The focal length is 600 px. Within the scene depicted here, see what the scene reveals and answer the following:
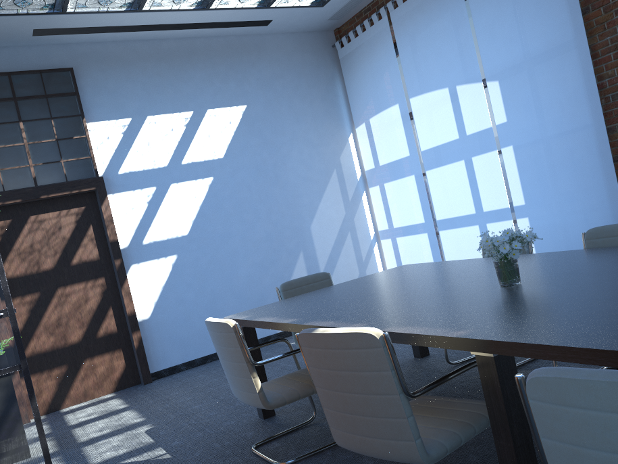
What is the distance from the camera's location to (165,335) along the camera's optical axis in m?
7.10

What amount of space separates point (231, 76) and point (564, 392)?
7.16 metres

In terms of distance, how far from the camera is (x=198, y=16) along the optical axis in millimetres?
7013

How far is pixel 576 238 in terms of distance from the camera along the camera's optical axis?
568 centimetres

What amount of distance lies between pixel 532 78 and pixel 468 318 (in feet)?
13.2

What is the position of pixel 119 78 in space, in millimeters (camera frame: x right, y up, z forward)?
(-2249, 1820, 7168)

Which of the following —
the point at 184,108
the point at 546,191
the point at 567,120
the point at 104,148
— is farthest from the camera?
the point at 184,108

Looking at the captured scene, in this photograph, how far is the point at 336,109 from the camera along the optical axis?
8.52 meters

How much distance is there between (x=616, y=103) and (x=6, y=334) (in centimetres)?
515

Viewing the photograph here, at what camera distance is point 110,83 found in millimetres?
7114

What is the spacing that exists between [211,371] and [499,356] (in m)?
5.00

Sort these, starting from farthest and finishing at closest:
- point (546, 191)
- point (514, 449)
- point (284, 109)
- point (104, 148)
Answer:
point (284, 109)
point (104, 148)
point (546, 191)
point (514, 449)

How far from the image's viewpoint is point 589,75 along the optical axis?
5241 millimetres

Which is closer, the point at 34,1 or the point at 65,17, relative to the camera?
the point at 34,1

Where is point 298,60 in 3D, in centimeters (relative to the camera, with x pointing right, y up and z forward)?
(-15, 236, 832)

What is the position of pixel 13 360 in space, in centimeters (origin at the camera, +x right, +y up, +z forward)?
(-199, -86, 404)

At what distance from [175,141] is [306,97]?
6.50ft

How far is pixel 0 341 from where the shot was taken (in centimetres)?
402

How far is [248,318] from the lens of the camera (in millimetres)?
4208

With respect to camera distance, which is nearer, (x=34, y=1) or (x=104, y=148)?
(x=34, y=1)

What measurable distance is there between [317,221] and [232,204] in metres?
1.23

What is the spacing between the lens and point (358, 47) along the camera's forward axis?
26.5 feet

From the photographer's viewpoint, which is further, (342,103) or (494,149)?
(342,103)
